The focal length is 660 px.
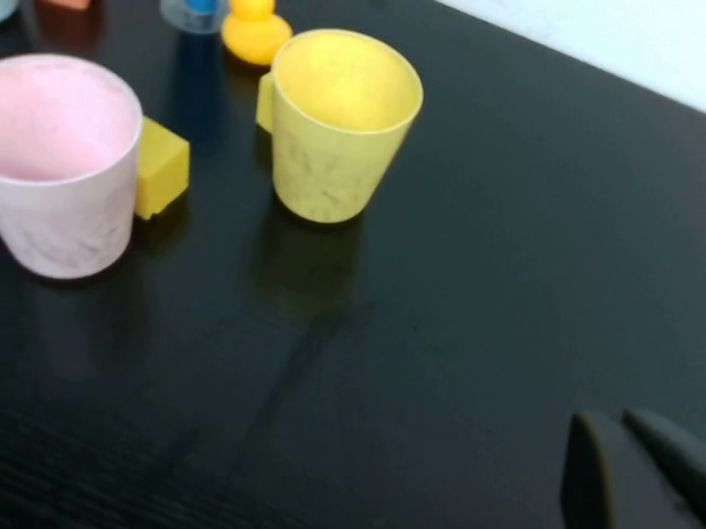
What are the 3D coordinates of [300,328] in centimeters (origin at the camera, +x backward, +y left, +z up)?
(-35.8, 2.4, -3.1)

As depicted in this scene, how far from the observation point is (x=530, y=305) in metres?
0.409

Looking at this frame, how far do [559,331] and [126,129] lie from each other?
0.269 metres

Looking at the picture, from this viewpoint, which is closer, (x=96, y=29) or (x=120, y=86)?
(x=120, y=86)

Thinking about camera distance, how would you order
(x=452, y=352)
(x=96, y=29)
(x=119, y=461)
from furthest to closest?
(x=96, y=29), (x=452, y=352), (x=119, y=461)

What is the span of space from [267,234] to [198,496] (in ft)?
0.515

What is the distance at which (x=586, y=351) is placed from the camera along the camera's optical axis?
0.398m

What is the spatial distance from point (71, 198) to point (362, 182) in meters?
0.159

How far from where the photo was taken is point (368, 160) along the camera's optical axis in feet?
1.192

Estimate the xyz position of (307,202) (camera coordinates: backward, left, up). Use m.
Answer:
(-0.396, 0.022, 0.042)

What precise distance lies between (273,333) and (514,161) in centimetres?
24.0

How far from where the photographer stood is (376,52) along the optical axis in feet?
1.274

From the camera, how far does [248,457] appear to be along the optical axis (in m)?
0.311

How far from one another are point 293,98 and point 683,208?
1.006 feet

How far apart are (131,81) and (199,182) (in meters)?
0.101

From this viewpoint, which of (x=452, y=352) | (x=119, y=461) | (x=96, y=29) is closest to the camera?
(x=119, y=461)

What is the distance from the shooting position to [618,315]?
42.1 cm

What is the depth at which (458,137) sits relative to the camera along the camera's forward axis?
0.490 metres

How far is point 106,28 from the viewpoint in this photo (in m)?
0.473

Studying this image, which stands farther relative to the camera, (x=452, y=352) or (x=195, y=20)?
(x=195, y=20)

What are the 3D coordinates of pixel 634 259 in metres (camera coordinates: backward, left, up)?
(-0.456, -0.197, 0.009)

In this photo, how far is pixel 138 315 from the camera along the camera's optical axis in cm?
34.0

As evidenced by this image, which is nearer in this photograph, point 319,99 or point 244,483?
point 244,483
